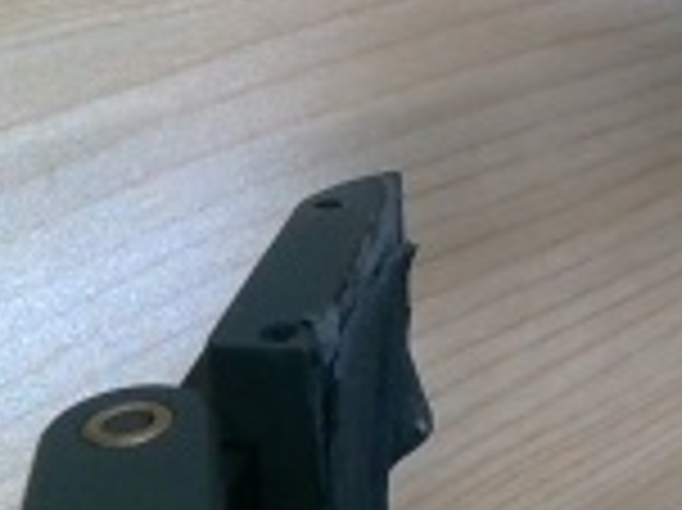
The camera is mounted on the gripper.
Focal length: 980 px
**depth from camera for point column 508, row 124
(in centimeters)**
17.9 cm

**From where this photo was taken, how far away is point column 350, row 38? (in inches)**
6.9 in

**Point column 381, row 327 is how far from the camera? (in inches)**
3.8 in

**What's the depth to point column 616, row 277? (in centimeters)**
17.4 cm

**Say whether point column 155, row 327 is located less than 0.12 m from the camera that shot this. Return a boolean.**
False

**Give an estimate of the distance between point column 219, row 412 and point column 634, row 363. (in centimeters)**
11.1 cm

